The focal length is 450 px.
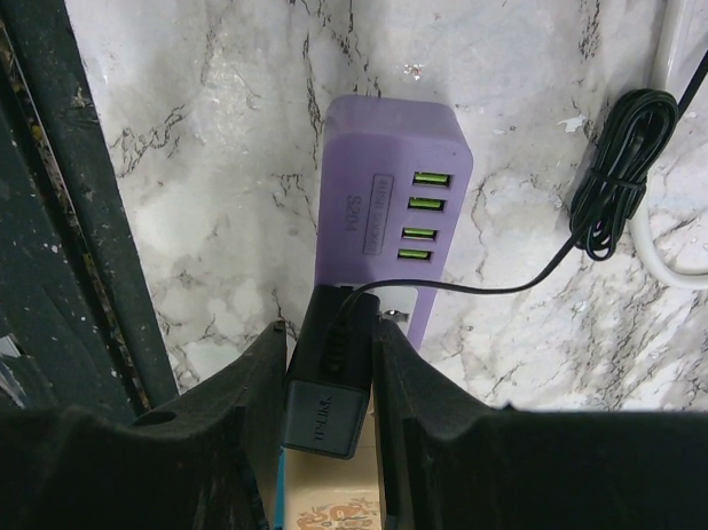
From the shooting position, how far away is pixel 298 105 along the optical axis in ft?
0.53

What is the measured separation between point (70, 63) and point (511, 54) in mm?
154

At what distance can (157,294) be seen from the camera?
0.22 metres

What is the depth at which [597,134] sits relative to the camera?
6.72 inches

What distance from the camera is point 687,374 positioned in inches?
10.46

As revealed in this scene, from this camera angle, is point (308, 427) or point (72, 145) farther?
point (72, 145)

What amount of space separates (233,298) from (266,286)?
0.02m

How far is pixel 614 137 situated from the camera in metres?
0.16

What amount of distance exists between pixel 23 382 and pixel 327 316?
21.3 centimetres

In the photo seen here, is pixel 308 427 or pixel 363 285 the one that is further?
pixel 363 285

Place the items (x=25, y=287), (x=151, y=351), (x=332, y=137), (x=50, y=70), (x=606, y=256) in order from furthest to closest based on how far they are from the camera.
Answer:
(x=151, y=351) → (x=25, y=287) → (x=606, y=256) → (x=50, y=70) → (x=332, y=137)

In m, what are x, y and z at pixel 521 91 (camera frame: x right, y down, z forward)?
(0.060, -0.062, 0.160)

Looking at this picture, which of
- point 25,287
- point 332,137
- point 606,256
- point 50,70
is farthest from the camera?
point 25,287

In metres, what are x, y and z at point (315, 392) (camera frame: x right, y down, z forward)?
(-0.012, 0.038, 0.134)

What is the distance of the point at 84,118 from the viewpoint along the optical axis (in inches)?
6.70

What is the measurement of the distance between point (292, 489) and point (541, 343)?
0.16 metres

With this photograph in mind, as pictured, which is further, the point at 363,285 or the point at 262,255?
the point at 262,255

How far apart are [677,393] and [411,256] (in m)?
0.23

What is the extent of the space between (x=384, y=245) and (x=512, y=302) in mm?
96

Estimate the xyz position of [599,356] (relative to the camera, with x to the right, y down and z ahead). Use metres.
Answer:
(0.140, 0.052, 0.253)

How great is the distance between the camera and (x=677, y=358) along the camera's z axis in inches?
10.08

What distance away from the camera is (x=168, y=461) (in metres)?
0.05

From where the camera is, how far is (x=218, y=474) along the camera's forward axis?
0.07 metres
